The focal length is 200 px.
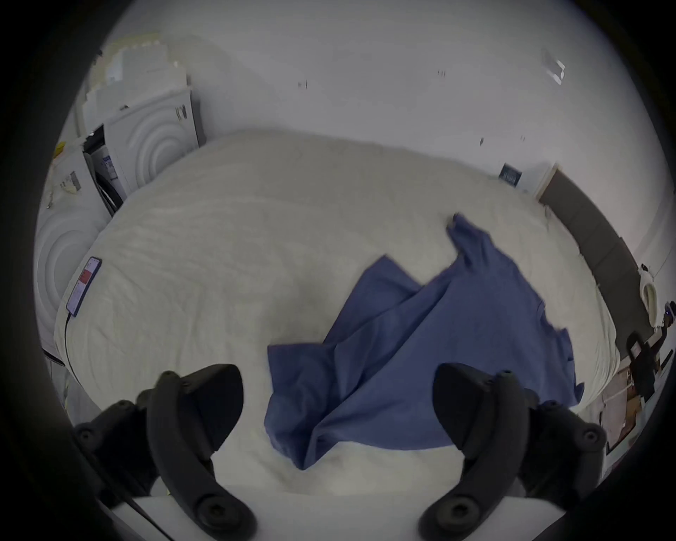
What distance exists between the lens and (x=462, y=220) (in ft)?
1.34

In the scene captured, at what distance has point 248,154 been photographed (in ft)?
1.92

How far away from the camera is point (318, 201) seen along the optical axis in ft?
1.41

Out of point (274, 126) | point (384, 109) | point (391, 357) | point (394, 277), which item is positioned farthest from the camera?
point (274, 126)

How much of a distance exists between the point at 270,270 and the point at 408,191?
43.9cm

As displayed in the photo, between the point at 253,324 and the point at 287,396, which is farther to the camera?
the point at 253,324

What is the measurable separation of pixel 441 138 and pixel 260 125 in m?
0.98

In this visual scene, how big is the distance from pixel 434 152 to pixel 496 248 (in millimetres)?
780

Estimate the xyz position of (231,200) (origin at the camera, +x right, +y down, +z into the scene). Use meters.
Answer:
(-0.252, -0.166, 0.406)

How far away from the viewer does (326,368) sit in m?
0.23

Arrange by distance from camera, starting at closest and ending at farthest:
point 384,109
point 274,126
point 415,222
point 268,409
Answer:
point 268,409 → point 415,222 → point 384,109 → point 274,126

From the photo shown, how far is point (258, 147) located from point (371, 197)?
20.45 inches

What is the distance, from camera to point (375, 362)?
0.24m

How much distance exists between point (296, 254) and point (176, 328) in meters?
0.23

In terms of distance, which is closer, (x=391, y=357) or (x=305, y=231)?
(x=391, y=357)

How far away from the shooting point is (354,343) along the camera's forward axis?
252 mm

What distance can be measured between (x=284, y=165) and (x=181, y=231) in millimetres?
361

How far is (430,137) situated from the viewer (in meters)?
0.83

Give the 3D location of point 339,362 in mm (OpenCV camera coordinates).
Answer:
(1, 116, 235)

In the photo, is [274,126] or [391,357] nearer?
[391,357]

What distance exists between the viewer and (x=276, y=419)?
18.3 centimetres

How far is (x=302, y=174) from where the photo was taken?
1.659 feet

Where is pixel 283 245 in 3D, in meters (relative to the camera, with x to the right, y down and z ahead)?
(-0.097, -0.046, 0.342)
